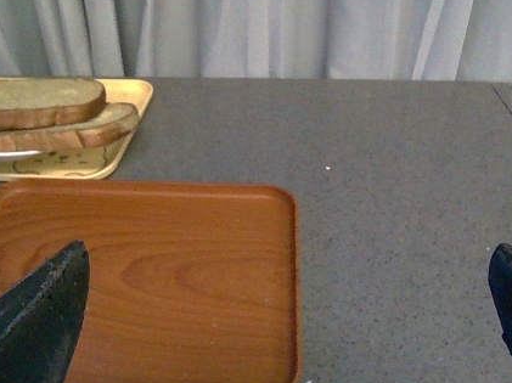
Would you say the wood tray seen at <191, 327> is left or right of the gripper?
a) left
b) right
a) left
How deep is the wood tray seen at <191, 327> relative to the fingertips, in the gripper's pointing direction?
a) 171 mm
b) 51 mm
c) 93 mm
a) 171 mm
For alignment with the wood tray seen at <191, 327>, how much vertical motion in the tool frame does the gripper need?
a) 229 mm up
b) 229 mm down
b) 229 mm down
